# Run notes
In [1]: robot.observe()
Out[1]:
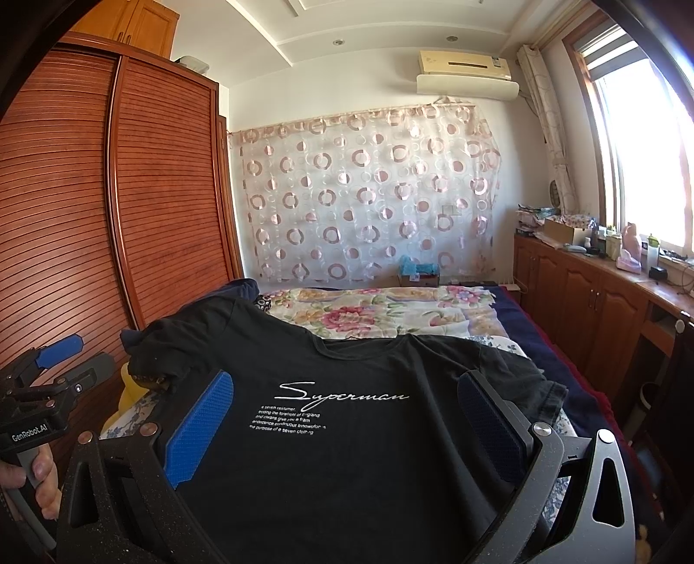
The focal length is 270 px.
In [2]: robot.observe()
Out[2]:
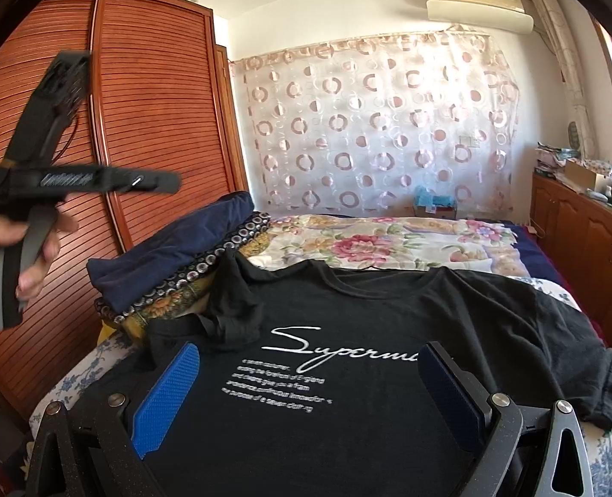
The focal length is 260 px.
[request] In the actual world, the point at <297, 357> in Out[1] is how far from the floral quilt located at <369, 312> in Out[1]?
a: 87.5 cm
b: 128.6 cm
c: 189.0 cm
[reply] a: 87.5 cm
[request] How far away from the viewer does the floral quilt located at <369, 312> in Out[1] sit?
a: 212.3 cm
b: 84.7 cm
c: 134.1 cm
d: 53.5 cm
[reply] c: 134.1 cm
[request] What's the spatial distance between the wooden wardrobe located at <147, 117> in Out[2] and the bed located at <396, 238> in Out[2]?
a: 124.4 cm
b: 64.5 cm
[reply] a: 124.4 cm
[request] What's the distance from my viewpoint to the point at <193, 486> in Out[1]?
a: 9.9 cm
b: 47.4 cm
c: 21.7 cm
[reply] c: 21.7 cm
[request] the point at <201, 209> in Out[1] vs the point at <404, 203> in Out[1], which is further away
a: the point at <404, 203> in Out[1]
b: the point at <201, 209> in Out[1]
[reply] a: the point at <404, 203> in Out[1]
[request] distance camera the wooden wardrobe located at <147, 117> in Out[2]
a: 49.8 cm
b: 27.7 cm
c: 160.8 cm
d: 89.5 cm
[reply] d: 89.5 cm
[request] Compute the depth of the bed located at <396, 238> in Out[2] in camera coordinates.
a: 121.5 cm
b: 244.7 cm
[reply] a: 121.5 cm
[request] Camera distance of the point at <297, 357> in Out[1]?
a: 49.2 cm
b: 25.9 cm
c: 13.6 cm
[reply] a: 49.2 cm
